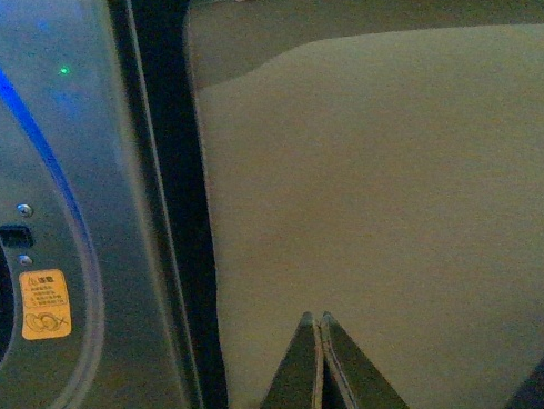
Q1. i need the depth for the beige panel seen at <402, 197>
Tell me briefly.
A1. Maybe 276 millimetres.

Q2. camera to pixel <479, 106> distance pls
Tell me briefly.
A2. Estimated at 249 millimetres.

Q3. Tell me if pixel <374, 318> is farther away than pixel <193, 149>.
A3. Yes.

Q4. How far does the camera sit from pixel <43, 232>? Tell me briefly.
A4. 271 millimetres from the camera.

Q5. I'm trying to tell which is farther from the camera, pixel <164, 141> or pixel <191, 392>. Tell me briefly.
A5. Looks like pixel <191, 392>.

